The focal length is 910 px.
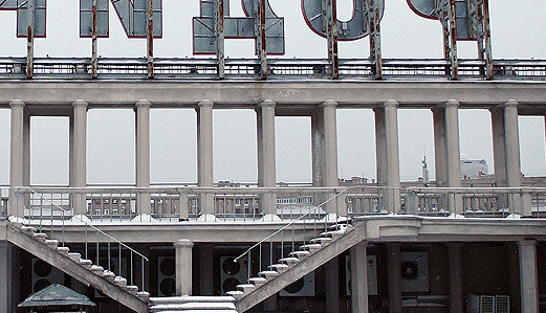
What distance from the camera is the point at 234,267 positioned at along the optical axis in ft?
115

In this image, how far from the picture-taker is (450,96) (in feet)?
113

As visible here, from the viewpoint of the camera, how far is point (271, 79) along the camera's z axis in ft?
110

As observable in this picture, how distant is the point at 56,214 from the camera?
28404mm

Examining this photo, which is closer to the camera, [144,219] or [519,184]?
[144,219]

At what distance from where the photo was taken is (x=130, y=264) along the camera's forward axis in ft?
104

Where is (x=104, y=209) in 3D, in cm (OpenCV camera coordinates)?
(-552, 176, 2951)

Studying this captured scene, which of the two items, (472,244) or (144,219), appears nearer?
(144,219)

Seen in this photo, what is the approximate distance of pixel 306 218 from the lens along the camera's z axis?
98.7 feet

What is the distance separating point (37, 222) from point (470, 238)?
44.5 ft

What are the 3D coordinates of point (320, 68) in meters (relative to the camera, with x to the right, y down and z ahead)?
(1.74, -3.31, 34.71)

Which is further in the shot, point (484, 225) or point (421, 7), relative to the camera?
point (421, 7)

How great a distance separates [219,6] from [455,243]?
12.6 meters

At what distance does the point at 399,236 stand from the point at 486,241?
697 cm

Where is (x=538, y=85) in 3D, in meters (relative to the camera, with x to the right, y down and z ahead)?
(9.69, -2.64, 35.16)

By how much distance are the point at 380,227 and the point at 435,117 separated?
9188mm

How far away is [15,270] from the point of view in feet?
106

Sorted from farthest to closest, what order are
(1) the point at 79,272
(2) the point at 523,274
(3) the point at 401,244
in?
(3) the point at 401,244, (2) the point at 523,274, (1) the point at 79,272

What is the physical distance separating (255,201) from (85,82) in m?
7.44

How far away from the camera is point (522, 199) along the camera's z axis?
102 ft

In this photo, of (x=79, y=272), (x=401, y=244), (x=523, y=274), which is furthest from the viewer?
(x=401, y=244)

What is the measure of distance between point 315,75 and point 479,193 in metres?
7.42

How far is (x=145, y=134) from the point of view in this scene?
32577mm
